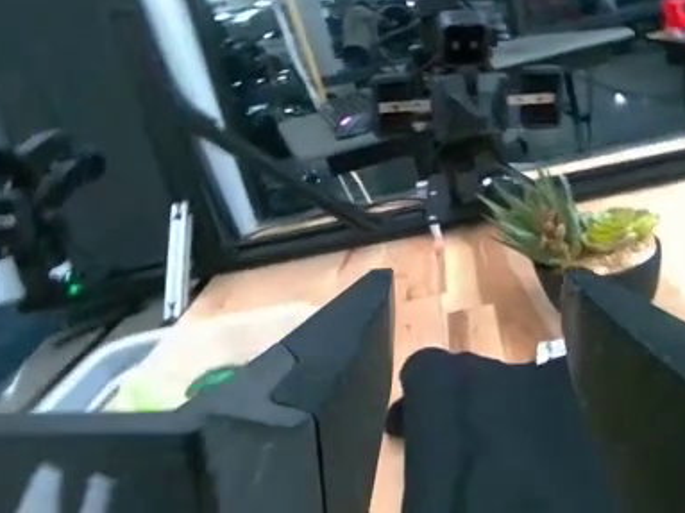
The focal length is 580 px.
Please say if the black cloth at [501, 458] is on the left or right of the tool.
right
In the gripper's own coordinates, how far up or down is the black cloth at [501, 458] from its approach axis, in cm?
down by 21
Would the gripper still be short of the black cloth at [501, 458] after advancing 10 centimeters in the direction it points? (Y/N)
Y
